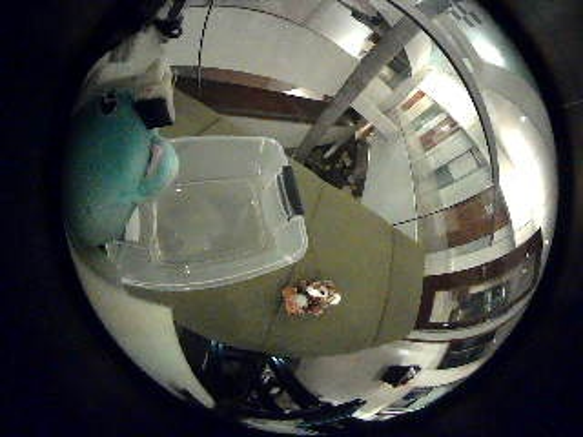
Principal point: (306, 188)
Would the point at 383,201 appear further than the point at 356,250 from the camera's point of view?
Yes

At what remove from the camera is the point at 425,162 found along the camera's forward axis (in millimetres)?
2656

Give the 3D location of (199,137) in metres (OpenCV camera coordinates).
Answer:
(-0.257, -0.115, 0.252)

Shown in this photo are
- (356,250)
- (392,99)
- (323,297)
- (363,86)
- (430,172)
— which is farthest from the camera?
(392,99)

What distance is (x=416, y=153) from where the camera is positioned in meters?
3.048

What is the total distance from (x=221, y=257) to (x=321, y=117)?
16.808 ft

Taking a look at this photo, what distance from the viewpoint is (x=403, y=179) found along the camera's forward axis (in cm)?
292.6

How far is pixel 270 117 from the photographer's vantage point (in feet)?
11.942

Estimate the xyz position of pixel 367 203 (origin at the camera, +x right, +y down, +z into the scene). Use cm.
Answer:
(160.3, 45.1, 360.9)

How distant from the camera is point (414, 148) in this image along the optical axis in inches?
126.59

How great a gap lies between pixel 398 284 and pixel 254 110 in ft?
14.529

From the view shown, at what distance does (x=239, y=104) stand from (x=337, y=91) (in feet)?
10.025

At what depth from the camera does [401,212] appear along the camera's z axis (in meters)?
2.451

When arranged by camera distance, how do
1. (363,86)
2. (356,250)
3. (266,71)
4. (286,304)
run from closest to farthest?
(286,304) → (356,250) → (266,71) → (363,86)

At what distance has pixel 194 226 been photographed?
0.310m

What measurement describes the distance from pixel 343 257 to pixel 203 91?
470.2 cm

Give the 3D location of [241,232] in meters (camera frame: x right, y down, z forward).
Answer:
(-0.206, 0.137, 0.375)

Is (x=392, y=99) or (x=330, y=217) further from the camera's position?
(x=392, y=99)

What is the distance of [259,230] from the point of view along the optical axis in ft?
1.327

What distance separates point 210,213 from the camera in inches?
13.72

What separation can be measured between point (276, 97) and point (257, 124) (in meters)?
1.073

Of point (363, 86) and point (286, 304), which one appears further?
point (363, 86)

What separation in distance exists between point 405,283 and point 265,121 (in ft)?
14.609
